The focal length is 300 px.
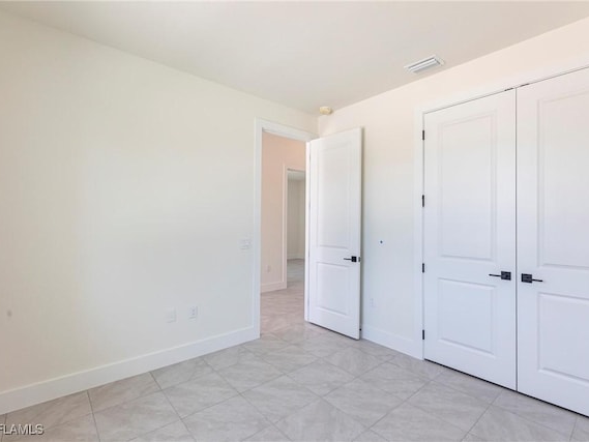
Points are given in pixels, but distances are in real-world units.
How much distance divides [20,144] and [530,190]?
369 centimetres

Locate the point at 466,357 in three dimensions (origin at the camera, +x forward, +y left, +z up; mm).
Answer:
(2577, -1489, -1181)

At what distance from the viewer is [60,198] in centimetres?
232

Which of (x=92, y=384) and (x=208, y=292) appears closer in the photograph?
(x=92, y=384)

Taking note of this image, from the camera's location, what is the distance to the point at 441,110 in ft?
8.99

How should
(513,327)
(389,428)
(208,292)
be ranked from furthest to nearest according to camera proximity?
1. (208,292)
2. (513,327)
3. (389,428)

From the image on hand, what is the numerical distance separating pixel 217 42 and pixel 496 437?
11.0 ft

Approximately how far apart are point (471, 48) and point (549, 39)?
499mm

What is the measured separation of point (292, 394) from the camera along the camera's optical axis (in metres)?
2.31

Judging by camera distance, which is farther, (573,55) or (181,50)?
(181,50)

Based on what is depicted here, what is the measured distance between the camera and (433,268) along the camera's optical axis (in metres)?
2.80

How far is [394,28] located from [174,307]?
2.95m

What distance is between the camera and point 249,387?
2.41 meters

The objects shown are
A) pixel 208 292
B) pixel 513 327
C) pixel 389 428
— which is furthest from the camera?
pixel 208 292

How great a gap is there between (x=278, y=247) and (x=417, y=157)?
3.50 meters

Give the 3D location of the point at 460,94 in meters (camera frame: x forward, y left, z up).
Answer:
(2.62, -1.46, 1.11)

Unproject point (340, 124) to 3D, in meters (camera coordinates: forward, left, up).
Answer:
(3.76, -0.57, 1.20)

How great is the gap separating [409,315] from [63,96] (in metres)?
3.50

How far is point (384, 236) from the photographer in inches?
127

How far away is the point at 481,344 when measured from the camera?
2.49m

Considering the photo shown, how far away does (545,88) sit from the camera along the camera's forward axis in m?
2.16

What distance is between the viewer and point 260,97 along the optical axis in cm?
344
